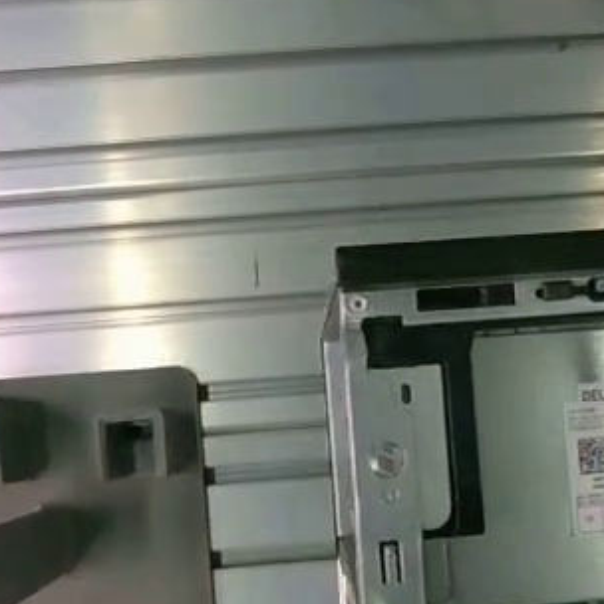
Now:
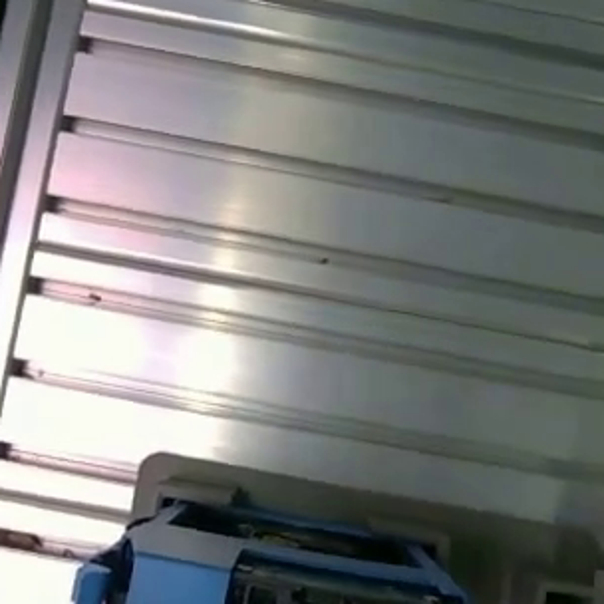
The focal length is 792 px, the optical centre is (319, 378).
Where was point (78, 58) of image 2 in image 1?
out of view
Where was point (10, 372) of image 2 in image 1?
out of view
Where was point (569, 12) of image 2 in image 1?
out of view
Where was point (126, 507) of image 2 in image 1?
out of view
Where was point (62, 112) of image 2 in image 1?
out of view
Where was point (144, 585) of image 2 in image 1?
out of view
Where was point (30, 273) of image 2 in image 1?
out of view
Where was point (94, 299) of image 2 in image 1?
out of view
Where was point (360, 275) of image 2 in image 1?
out of view
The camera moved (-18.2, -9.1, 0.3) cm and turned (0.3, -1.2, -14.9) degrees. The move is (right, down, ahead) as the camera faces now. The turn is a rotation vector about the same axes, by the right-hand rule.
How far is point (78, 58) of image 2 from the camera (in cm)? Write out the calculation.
Same point in image 1: out of view, so can't triangulate
Depth ≈ 38.0 cm
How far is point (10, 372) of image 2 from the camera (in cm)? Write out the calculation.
Same point in image 1: out of view, so can't triangulate
Depth ≈ 37.6 cm
